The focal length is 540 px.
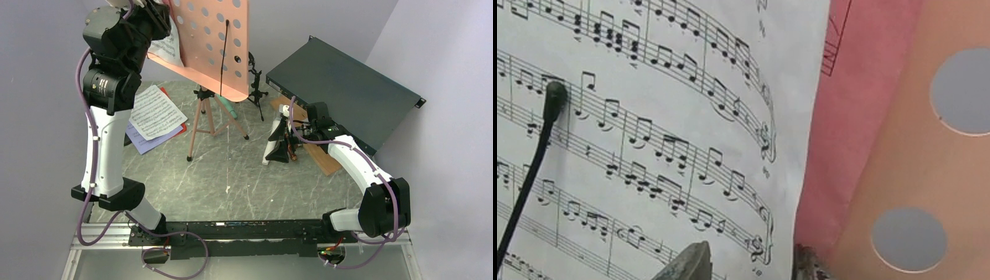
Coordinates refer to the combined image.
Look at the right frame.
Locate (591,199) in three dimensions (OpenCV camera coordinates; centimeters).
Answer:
(-4.8, 1.9, 17.2)

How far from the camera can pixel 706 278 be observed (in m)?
0.13

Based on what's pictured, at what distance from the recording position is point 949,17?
0.11m

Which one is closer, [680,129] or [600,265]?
[680,129]

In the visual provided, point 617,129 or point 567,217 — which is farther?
point 567,217

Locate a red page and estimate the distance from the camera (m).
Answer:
[885, 3], 0.117 m

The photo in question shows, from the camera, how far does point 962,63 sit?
0.371 feet

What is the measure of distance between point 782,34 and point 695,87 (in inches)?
1.08

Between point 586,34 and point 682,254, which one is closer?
point 682,254

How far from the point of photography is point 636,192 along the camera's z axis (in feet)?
0.53

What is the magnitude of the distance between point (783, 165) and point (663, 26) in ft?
0.15

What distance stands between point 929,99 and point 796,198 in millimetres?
42

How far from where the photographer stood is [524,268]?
7.94 inches

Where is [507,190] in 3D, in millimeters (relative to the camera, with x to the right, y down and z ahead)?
(-82, 18, 190)

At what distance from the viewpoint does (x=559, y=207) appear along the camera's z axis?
7.10 inches

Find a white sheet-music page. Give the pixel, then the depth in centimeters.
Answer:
[596,103], 15.7 centimeters

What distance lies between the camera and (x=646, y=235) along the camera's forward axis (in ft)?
0.55

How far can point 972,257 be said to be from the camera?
127 millimetres

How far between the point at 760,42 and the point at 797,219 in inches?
1.90
